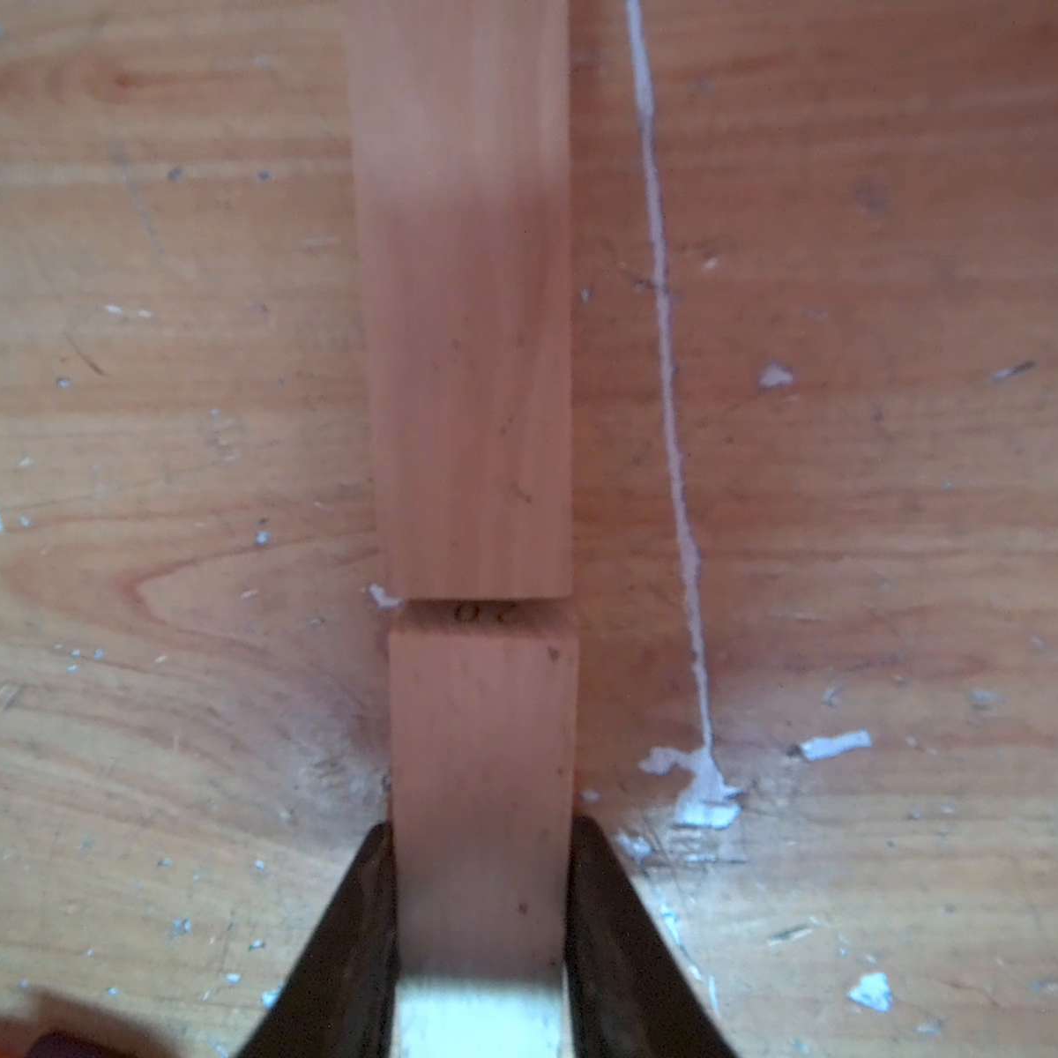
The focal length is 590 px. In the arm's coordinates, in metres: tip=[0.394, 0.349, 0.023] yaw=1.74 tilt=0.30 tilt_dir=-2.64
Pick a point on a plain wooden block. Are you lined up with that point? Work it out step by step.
Plain wooden block: at (483, 733)
Where the gripper would land: (489, 853)
Error right in the image ≈ -0.001 m
Error up in the image ≈ 0.024 m
Image right, in the arm's axes = (cos(yaw), sin(yaw)) = (cos(1.74), sin(1.74)) = (-0.168, 0.986)
Image up, in the arm's axes = (-sin(yaw), cos(yaw)) = (-0.986, -0.168)
Move = error right × image right + error up × image up = -0.001 × (-0.168, 0.986) + 0.024 × (-0.986, -0.168) = (-0.023, -0.005) m
New position = tip + move = (0.394, 0.349) + (-0.023, -0.005) = (0.371, 0.344) m
Distance to move = √((-0.023)² + (-0.005)²) = 0.024 m
Lined up (within 0.02 m)? 0.024 ≥ 0.02, so no
